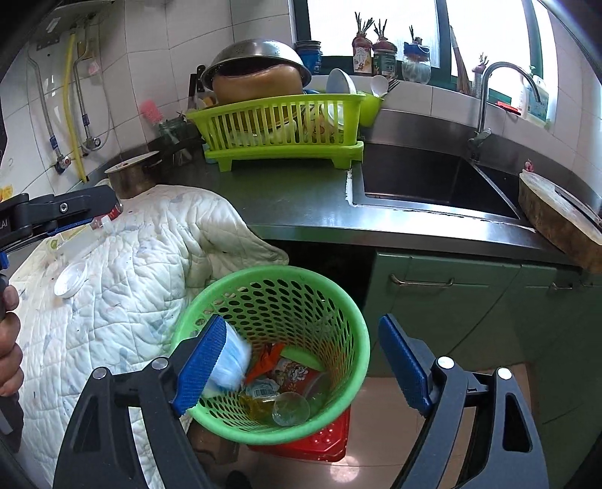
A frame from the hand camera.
**Work out whether the point at (254, 253) or the point at (152, 369) is the more distant one.**
I think the point at (254, 253).

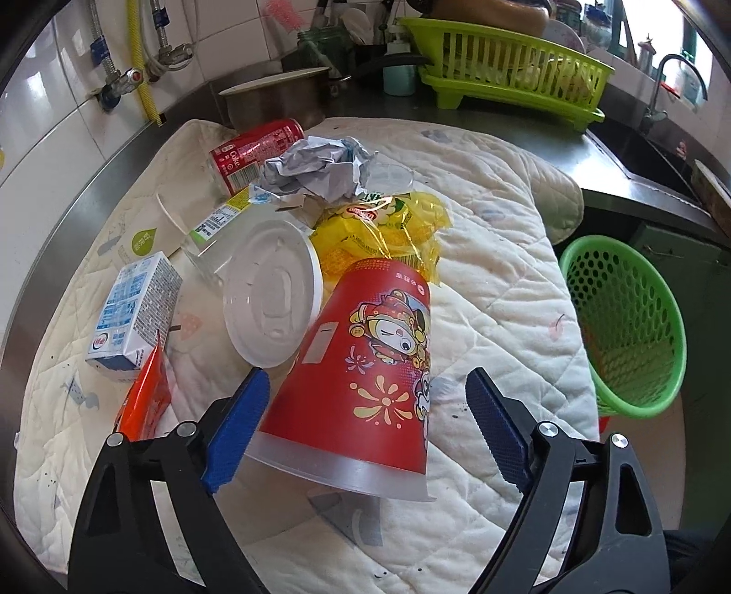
**Work out whether the point at (545, 248) or the point at (226, 499) is the more distant one.**
I think the point at (545, 248).

